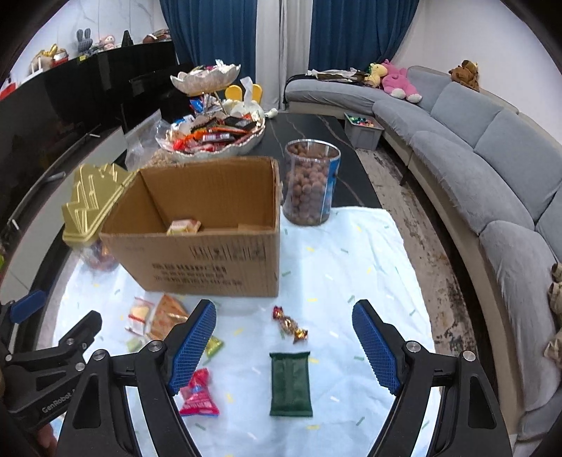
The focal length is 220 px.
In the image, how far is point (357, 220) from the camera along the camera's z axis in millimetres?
425

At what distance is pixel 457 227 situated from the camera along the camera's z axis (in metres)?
0.71

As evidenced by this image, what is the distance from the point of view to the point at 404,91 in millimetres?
1463

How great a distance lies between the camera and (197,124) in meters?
0.55

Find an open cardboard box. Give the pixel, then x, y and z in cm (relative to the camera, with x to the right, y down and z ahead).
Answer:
[197,253], at (-9.6, 1.3, 22.5)

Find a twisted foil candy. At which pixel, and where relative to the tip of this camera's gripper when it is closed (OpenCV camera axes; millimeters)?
(291, 325), offset (8, 77, 150)

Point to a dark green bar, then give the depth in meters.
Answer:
[291,384], 0.232 meters

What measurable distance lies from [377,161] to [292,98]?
0.88 metres

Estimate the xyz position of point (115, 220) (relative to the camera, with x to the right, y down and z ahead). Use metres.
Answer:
(-0.237, -0.029, 0.234)

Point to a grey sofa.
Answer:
(492, 169)

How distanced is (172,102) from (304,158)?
1944 mm

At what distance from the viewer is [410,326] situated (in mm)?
281

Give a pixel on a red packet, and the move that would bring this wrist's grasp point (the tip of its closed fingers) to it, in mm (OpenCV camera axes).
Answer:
(198,394), offset (-104, 147, 70)

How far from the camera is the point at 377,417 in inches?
7.80

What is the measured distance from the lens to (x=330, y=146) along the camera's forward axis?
1.220 feet

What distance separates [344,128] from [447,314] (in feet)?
5.09

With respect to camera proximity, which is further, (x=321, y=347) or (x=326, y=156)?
(x=326, y=156)

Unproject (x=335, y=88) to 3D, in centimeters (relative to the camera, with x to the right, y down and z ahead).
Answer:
(42.9, -128.6, 144.8)

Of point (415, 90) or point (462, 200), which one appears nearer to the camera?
point (462, 200)

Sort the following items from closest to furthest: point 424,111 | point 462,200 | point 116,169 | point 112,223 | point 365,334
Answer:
1. point 365,334
2. point 112,223
3. point 116,169
4. point 462,200
5. point 424,111

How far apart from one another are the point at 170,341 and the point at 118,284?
0.36m

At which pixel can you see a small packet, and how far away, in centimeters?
(183, 226), 35.4 centimeters

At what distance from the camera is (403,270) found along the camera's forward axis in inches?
13.83
